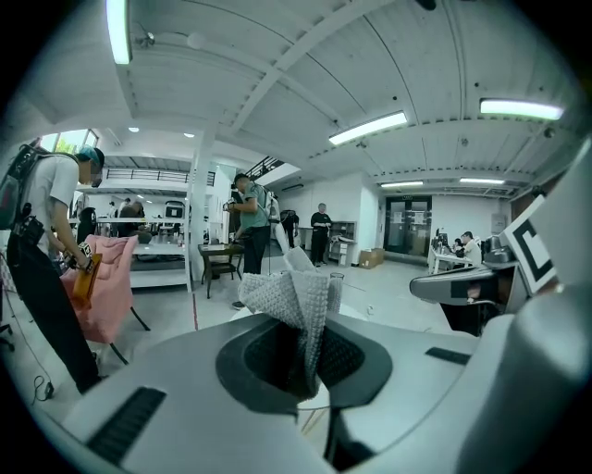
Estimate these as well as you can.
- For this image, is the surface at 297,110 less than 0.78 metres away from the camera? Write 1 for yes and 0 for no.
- 0
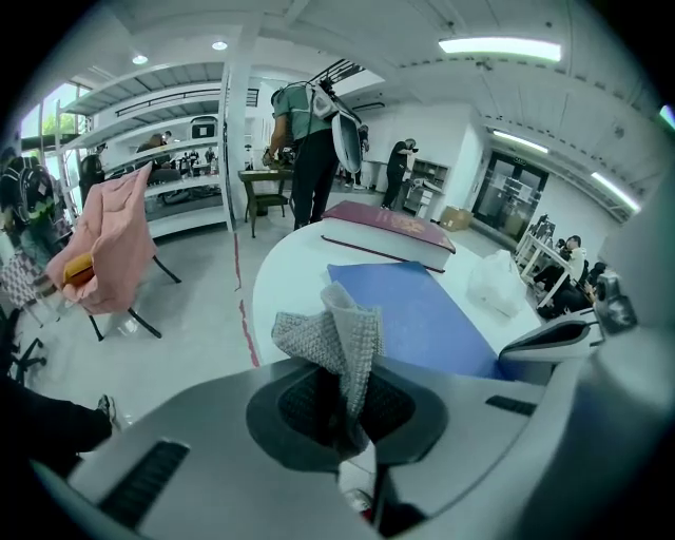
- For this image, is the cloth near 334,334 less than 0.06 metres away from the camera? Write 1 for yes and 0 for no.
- 0
